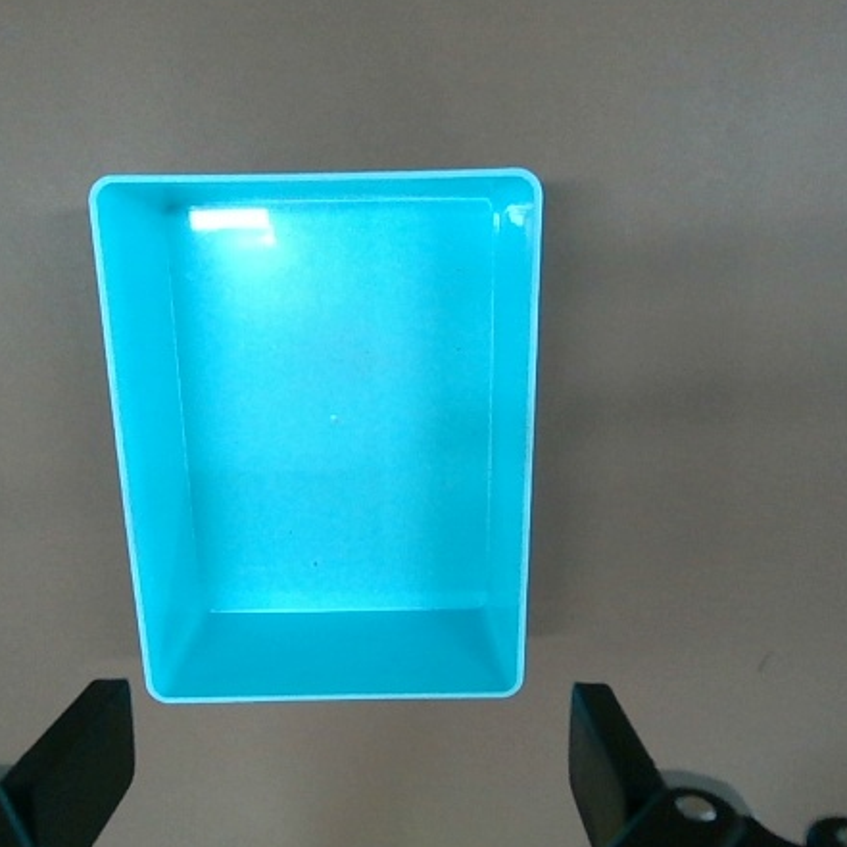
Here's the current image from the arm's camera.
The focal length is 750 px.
1. Please tell me the depth of the blue container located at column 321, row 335 as seen from the camera.
51.6 cm
2. Tell me which way, left or right, the TCP should go for the blue container.
left
